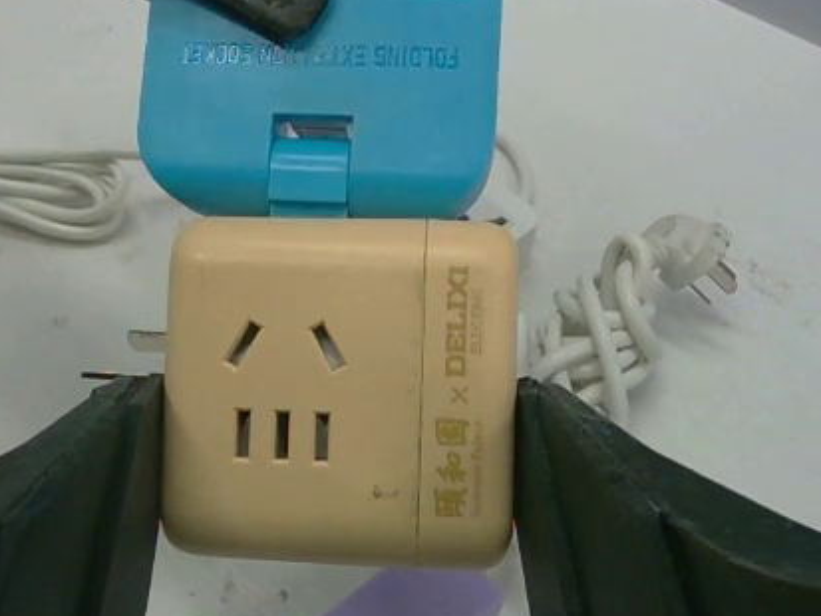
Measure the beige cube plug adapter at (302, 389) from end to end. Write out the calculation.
Actual size ≈ 5.5 cm
Edge pixels: (165, 386), (513, 395)
Apparent size = sqrt((513 - 165)^2 + (395 - 386)^2) = 348 px
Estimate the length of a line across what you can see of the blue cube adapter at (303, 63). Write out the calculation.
Actual size ≈ 6.4 cm
Edge pixels: (146, 61), (498, 66)
Apparent size = sqrt((498 - 146)^2 + (66 - 61)^2) = 352 px
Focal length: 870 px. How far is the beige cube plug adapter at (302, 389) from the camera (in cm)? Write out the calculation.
Distance = focal length * actual size / apparent size = 870 * 5.5 / 348 = 13.8 cm
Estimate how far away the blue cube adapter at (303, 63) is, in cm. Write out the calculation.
Distance = focal length * actual size / apparent size = 870 * 6.4 / 352 = 15.8 cm
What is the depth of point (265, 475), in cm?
13.4
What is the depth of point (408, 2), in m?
0.155
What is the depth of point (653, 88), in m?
0.517
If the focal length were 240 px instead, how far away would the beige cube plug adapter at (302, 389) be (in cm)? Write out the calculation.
Distance = focal length * actual size / apparent size = 240 * 5.5 / 348 = 3.8 cm
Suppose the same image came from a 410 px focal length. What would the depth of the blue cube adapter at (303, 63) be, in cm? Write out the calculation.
Distance = focal length * actual size / apparent size = 410 * 6.4 / 352 = 7.5 cm
